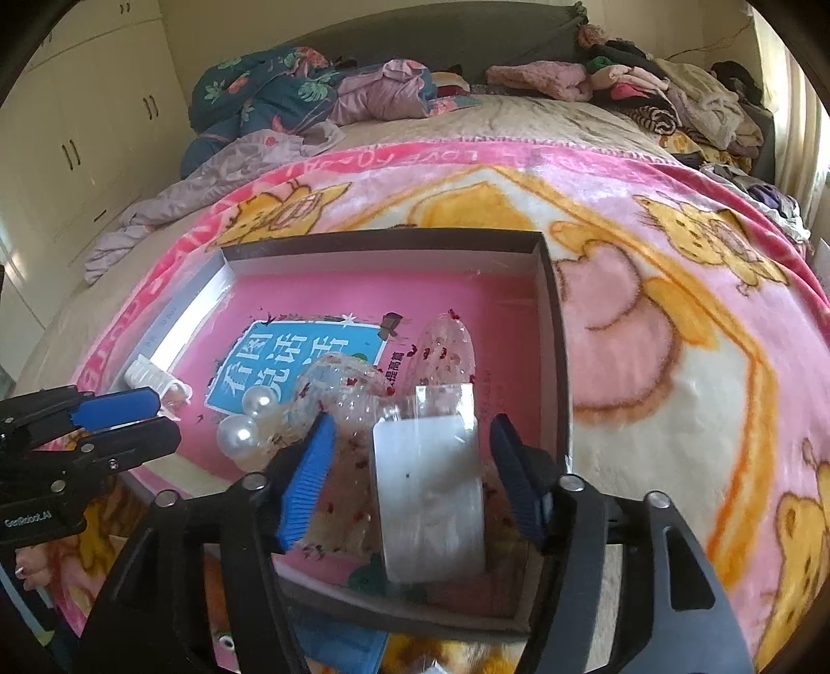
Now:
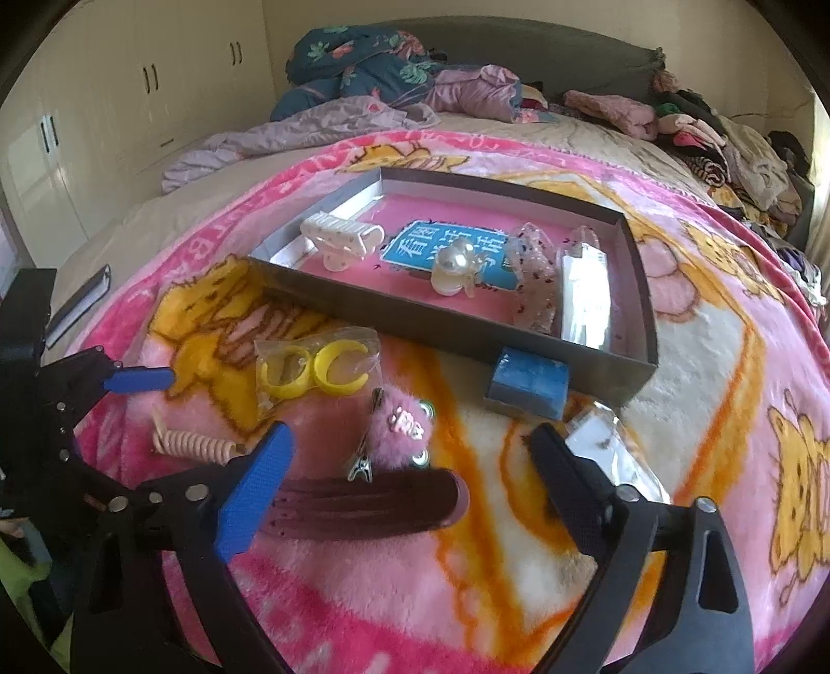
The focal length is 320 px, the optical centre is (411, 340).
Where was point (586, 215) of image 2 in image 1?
[487, 250]
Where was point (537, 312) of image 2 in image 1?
[348, 519]
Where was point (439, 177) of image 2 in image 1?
[280, 245]
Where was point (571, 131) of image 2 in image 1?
[495, 110]
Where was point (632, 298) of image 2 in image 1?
[548, 424]
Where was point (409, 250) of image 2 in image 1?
[233, 383]
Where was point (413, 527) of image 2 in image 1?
out of view
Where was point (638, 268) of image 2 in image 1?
[561, 363]
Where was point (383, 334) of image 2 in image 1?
hidden
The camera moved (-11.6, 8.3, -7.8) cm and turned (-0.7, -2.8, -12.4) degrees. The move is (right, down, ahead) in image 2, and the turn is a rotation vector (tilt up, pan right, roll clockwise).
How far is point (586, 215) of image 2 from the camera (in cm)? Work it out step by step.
Same point in image 1: (487, 250)
Lens distortion: too large to triangulate
Depth ≈ 29.2 cm
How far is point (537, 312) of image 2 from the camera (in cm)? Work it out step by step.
Same point in image 1: (348, 519)
Lens distortion: too large to triangulate
Depth ≈ 19.5 cm
